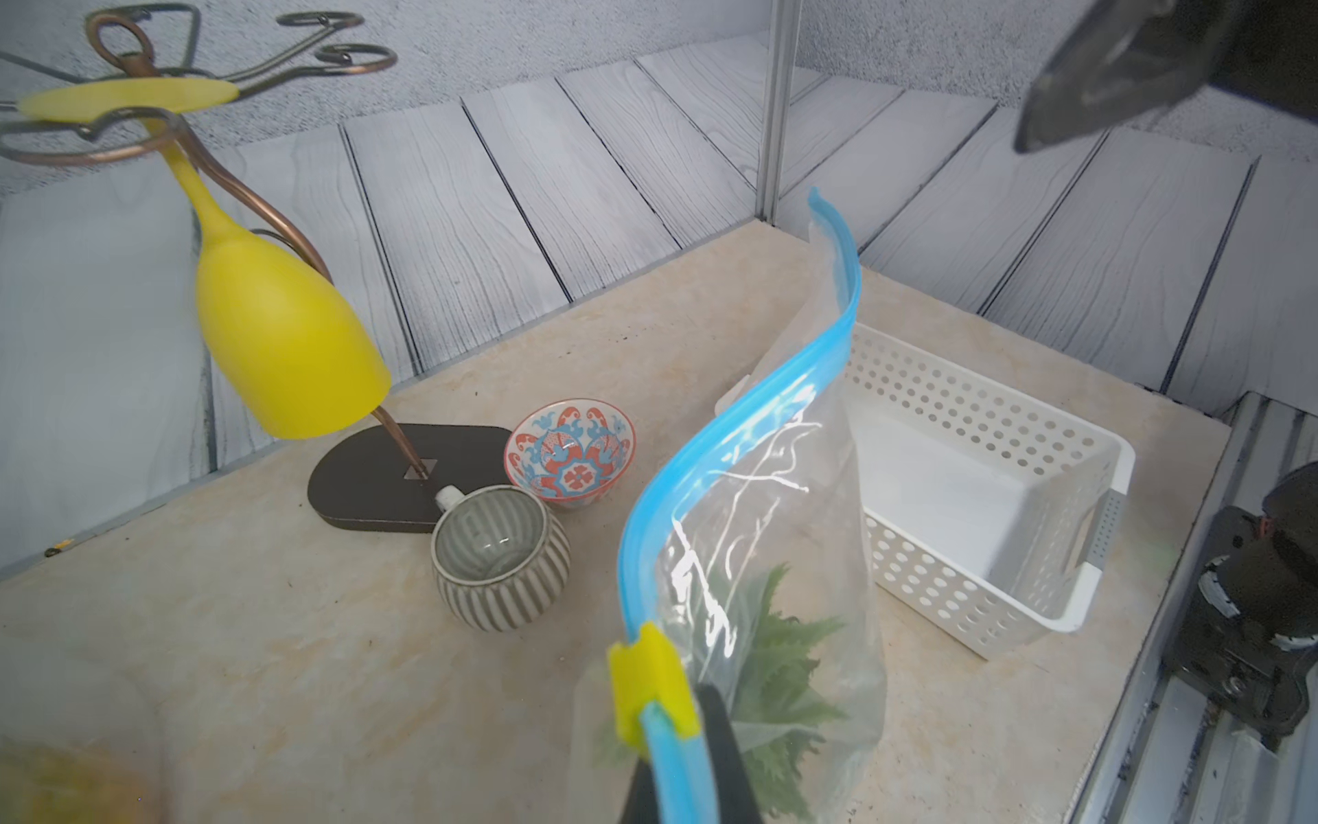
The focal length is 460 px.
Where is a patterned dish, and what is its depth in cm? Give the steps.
Pixel: (570, 450)
Edges: (522, 421), (620, 475)
Apparent size = √((620 − 522)² + (475 − 421)²) = 112 px
Physical size ≈ 10.8 cm
Distance from the camera = focal length × physical size ÷ apparent size = 460 × 10.8 ÷ 112 = 44.4 cm
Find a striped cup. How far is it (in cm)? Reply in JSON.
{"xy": [501, 556], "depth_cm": 37.5}
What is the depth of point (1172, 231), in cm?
53.7
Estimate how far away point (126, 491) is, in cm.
43.7
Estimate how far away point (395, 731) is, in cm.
32.0
